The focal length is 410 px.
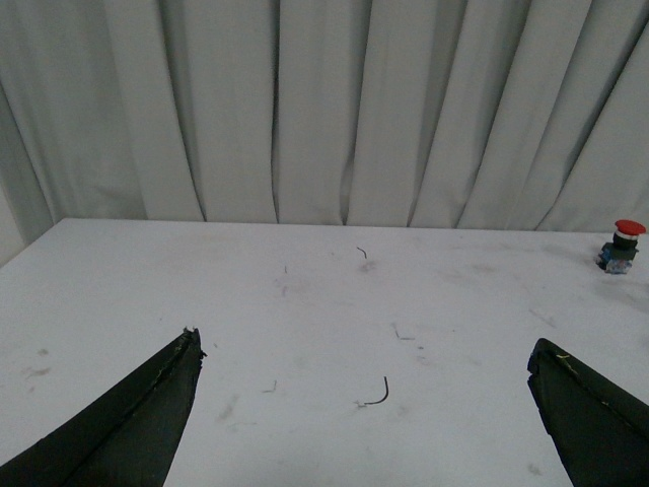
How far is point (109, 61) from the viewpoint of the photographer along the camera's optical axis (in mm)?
547

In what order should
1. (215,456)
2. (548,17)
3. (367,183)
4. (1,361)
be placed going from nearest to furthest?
(215,456) → (1,361) → (548,17) → (367,183)

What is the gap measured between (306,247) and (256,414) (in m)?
0.31

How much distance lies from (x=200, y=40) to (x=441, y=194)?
16.64 inches

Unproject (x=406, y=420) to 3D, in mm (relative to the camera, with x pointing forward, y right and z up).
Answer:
(379, 76, -161)

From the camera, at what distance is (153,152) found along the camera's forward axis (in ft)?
1.98

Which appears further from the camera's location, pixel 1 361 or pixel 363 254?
pixel 363 254

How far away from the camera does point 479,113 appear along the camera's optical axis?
0.59 metres

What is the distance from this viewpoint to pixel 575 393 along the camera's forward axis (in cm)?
8.3

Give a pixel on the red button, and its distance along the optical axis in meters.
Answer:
(621, 245), 0.590 meters

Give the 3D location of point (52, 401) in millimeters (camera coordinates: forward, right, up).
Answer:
(384, -262, -146)

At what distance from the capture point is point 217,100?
56.3cm

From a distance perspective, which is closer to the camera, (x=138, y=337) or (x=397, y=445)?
(x=397, y=445)

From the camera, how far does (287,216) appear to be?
2.276 feet

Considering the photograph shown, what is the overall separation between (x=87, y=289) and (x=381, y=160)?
455mm

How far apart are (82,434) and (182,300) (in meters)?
0.48

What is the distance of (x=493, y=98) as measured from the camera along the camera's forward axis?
1.913 ft

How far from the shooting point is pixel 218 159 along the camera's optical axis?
61.6 cm
